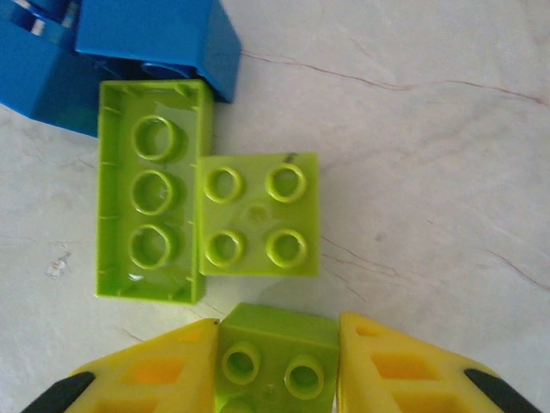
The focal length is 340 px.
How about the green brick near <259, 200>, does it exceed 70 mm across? No
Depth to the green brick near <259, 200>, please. Looks like 0.085 m.
